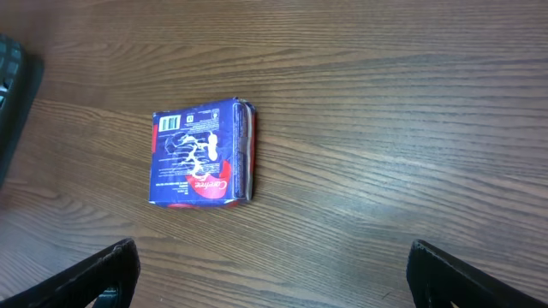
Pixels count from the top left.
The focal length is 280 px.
**Question:** Should a hand pushing the blue packet at (x=202, y=133) toward the gripper rest on its left side, camera's view?
**Answer:** yes

**Question:** Without any mirroring error, which side of the gripper does the blue packet at (x=202, y=133) show up on in the camera image, right or left?
**Answer:** left

